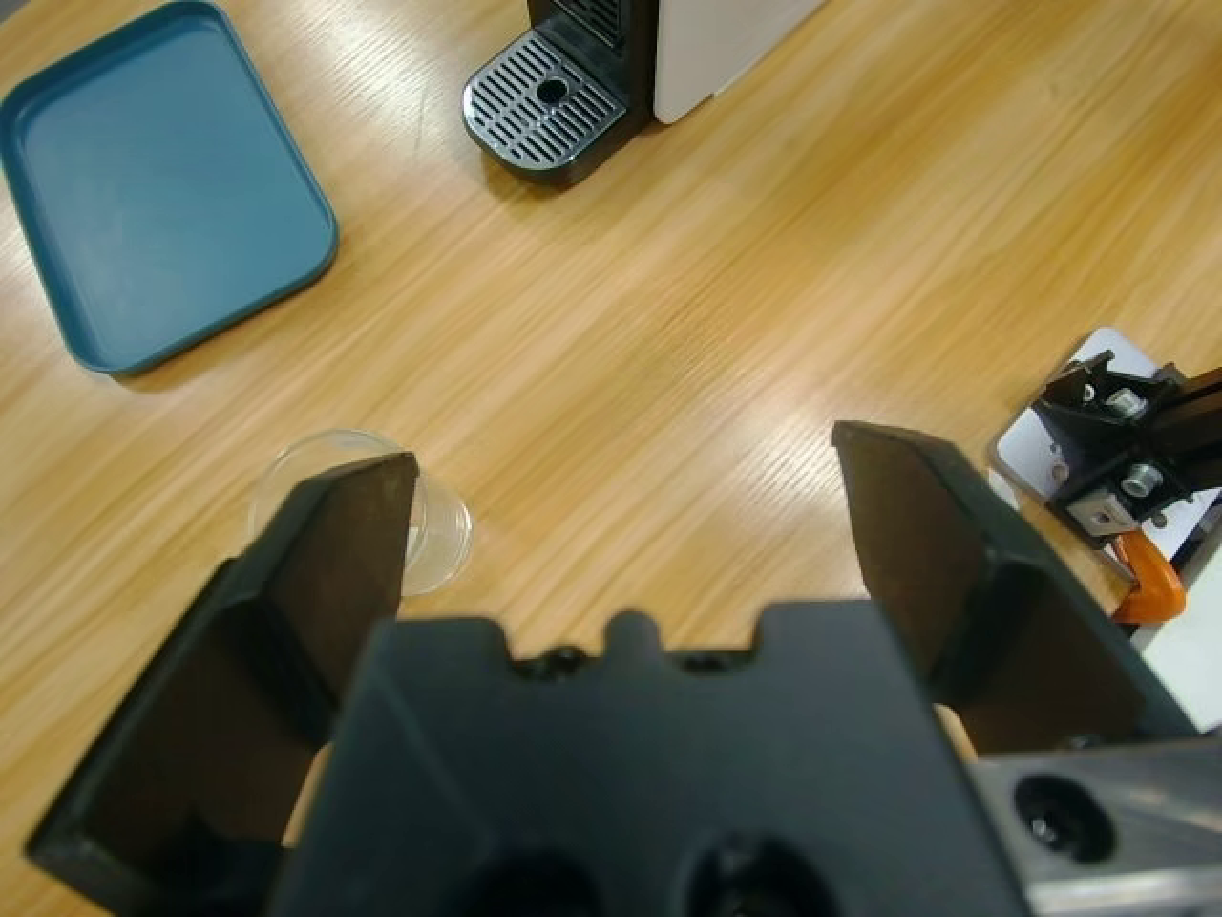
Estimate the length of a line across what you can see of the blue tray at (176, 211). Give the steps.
Physical size ≈ 17.4 cm
Edge pixels: (31, 251), (281, 120)
Apparent size = √((281 − 31)² + (251 − 120)²) = 282 px
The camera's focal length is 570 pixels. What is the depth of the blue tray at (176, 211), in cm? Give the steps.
Distance from the camera = focal length × physical size ÷ apparent size = 570 × 17.4 ÷ 282 = 35.2 cm
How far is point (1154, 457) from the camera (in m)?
0.281
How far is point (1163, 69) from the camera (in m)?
0.375
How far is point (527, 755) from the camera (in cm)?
4.7
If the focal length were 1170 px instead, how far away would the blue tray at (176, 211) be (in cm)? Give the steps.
Distance from the camera = focal length × physical size ÷ apparent size = 1170 × 17.4 ÷ 282 = 72.2 cm
